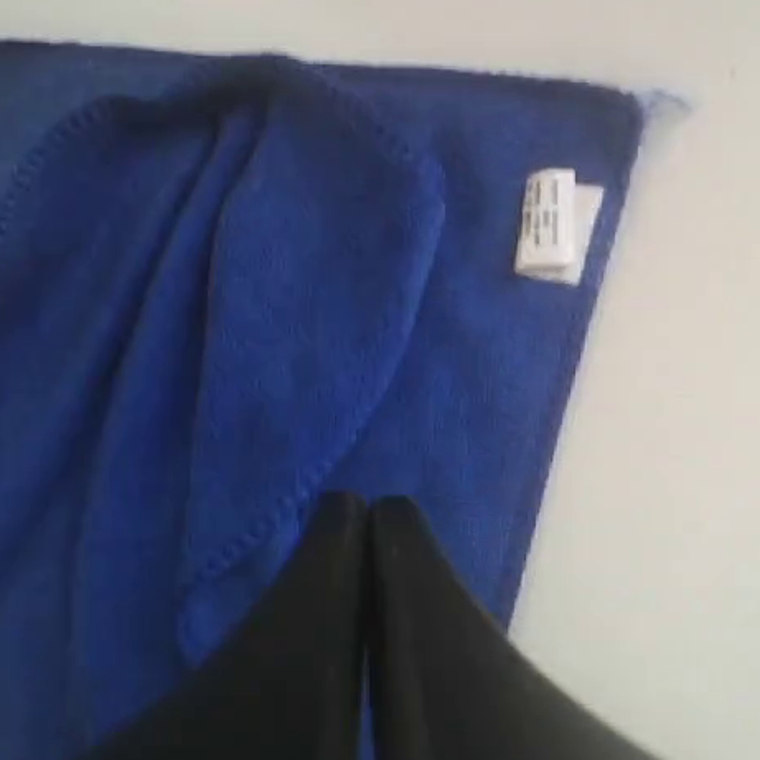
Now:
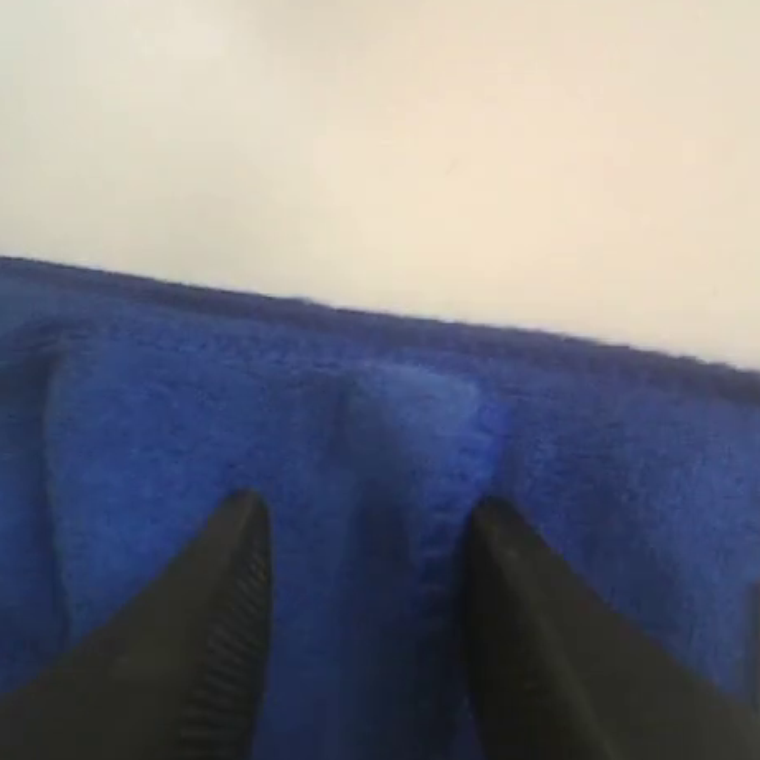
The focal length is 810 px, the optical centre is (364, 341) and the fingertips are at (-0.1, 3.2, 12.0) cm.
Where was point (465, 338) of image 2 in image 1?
[389, 76]
